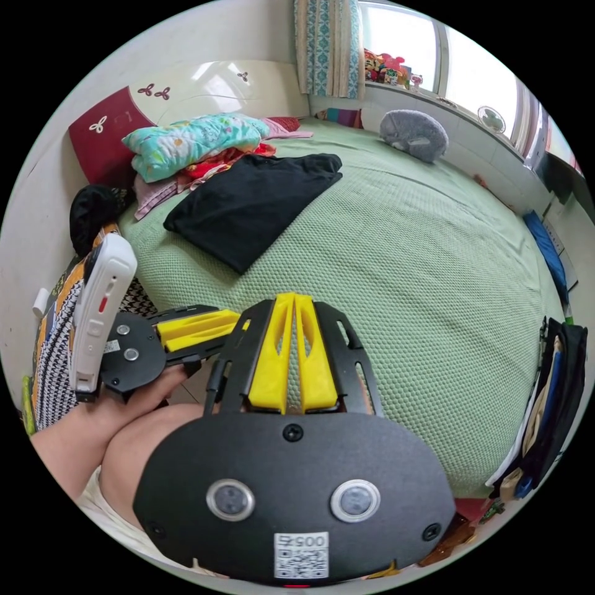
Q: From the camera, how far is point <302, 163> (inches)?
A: 15.0in
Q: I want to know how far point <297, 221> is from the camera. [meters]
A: 0.312m
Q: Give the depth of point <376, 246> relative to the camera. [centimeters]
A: 28.1cm
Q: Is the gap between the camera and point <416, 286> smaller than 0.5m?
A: yes
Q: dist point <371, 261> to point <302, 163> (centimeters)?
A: 34.0cm
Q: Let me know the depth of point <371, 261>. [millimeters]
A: 267mm
